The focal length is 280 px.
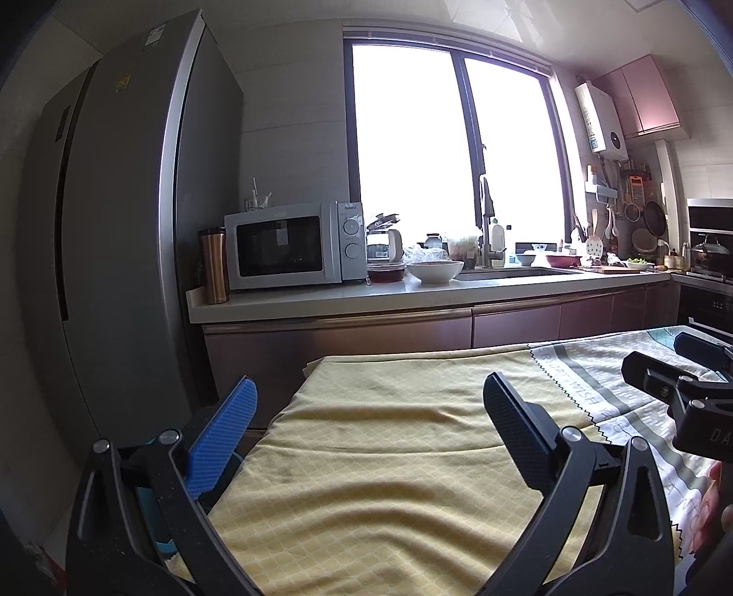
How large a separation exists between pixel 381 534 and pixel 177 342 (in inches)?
25.61

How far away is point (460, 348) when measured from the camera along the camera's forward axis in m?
0.727

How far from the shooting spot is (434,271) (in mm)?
822

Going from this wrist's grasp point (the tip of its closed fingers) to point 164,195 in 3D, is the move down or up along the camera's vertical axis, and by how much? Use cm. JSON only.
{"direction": "up", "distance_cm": 28.2}

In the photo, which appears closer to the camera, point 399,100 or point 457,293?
point 457,293

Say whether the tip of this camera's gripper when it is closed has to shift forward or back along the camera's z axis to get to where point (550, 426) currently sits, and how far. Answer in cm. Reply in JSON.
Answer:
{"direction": "back", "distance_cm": 6.2}

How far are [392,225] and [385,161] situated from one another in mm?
397

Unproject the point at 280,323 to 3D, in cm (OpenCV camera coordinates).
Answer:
(-21.9, 6.7, 66.7)

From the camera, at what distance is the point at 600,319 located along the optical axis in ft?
2.579

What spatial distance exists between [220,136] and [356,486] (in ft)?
3.718

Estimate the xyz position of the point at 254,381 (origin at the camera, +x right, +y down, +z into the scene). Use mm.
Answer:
(-304, 224, 684)

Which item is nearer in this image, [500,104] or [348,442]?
[348,442]

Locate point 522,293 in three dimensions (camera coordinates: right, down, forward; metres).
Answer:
(0.439, -0.010, 0.726)

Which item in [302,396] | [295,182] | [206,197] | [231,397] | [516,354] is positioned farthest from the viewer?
[295,182]

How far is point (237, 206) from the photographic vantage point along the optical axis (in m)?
1.092

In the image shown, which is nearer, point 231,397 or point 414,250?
point 231,397

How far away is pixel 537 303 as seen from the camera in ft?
2.428

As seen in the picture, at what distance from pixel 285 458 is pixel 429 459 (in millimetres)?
143

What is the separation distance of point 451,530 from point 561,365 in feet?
1.178

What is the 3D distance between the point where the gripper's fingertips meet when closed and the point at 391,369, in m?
0.324

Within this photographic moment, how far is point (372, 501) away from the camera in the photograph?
0.608 ft

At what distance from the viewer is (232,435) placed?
3.27 inches

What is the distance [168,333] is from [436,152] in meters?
1.406

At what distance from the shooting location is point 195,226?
703 millimetres

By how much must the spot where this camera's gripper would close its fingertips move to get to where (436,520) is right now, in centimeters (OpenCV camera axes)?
(5.1, 13.4, 2.9)

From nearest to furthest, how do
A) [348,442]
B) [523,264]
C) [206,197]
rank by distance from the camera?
[348,442] → [206,197] → [523,264]

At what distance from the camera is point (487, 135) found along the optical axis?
132.4 centimetres
